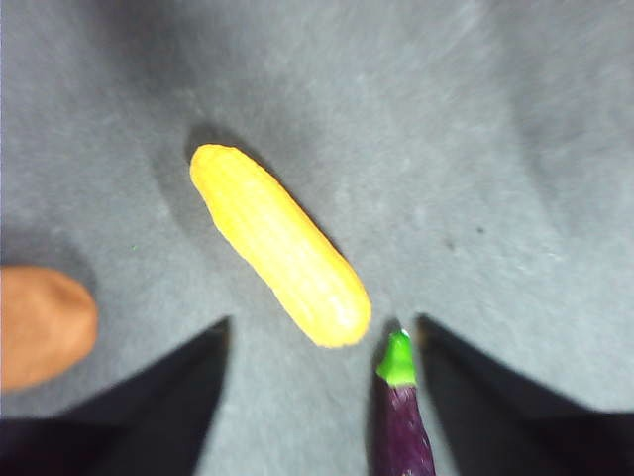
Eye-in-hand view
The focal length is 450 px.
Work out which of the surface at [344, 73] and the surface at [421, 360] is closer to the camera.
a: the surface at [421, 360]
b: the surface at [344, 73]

a

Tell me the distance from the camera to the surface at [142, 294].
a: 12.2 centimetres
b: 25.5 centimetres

b

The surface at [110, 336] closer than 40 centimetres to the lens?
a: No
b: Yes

b

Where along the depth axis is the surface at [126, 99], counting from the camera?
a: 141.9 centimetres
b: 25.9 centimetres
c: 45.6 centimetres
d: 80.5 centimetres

b

